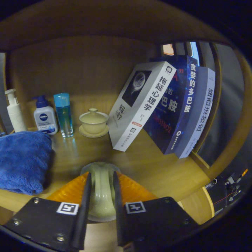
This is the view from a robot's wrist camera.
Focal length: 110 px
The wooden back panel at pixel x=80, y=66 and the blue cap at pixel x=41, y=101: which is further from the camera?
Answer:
the wooden back panel
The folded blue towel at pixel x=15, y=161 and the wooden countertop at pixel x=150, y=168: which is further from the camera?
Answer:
the wooden countertop
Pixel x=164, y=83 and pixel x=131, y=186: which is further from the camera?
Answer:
pixel x=164, y=83
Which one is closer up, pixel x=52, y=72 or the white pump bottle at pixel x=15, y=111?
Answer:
the white pump bottle at pixel x=15, y=111
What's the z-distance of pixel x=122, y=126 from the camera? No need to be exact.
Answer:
approximately 260 mm
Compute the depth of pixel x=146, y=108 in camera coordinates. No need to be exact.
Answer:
approximately 229 mm
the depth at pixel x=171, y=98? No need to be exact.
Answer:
approximately 241 mm
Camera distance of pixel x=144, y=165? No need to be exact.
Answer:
approximately 234 mm
